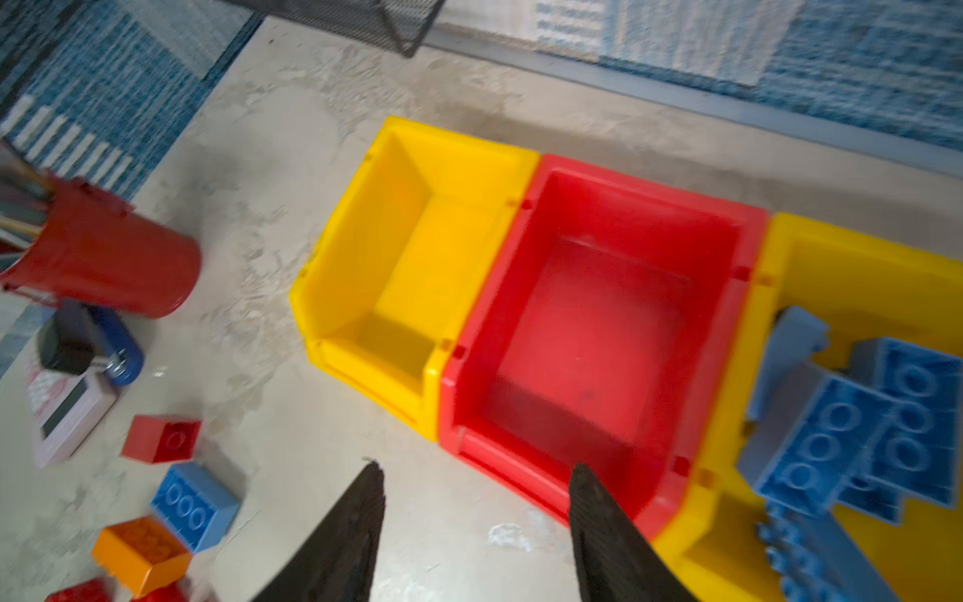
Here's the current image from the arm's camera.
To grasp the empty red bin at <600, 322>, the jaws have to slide right.
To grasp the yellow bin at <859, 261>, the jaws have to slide right.
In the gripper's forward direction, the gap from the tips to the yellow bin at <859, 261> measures 8 cm.
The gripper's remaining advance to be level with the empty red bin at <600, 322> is 15 cm.
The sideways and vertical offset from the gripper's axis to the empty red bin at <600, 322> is 9 cm to the right and 4 cm down.
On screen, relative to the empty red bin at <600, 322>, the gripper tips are lower.
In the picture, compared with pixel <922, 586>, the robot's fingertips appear higher.
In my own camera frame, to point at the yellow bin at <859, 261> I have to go up.
